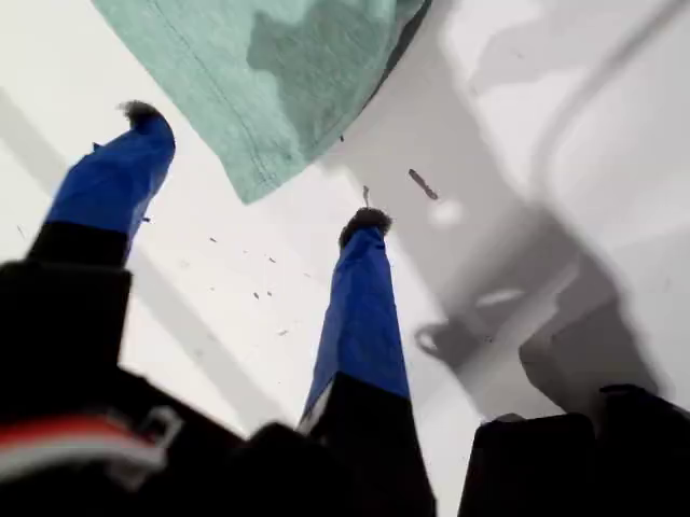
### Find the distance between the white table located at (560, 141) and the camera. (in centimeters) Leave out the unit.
17.7

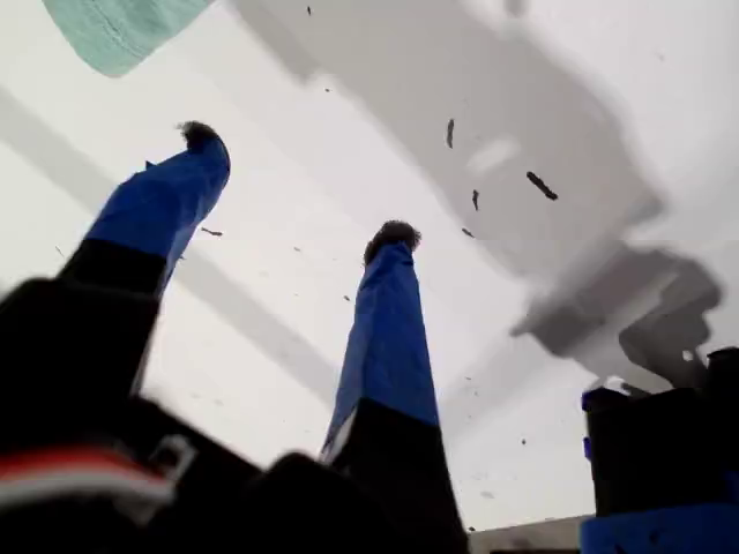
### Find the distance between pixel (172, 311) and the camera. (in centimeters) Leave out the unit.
32.0

